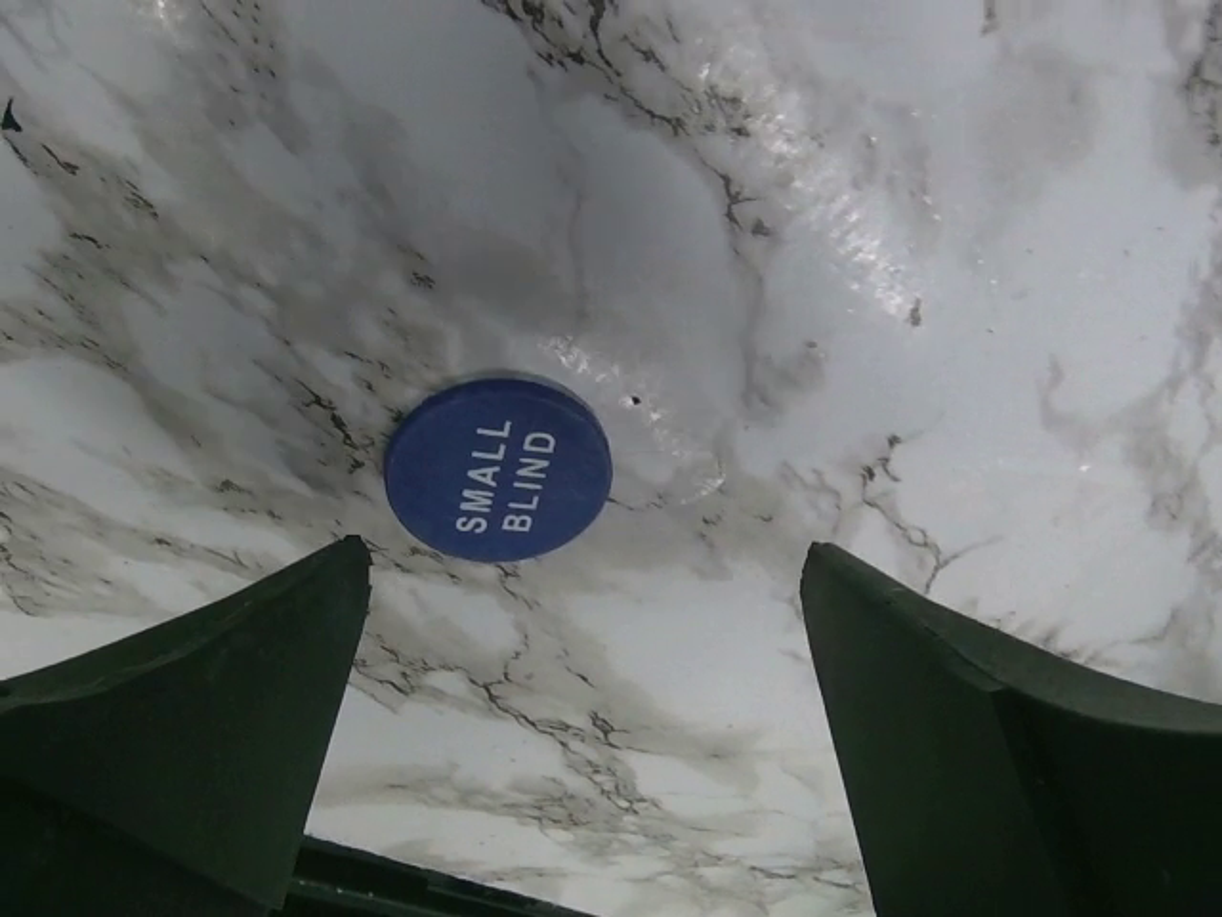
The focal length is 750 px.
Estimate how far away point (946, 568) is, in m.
0.208
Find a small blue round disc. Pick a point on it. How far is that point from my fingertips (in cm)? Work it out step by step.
Where the fingertips would meet: at (584, 562), depth ≈ 14.9 cm
Small blue round disc: at (499, 467), depth ≈ 15.6 cm
Ahead = object depth - fingertip depth = 15.6 - 14.9 = 0.7 cm
Right of the fingertips ≈ -1.8 cm
Down from the fingertips ≈ -1.9 cm
Total distance = √(ahead² + right² + down²) = √(0.7² + (-1.8)² + (-1.9)²) = 2.7 cm
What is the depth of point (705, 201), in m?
0.131
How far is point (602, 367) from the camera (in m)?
0.149
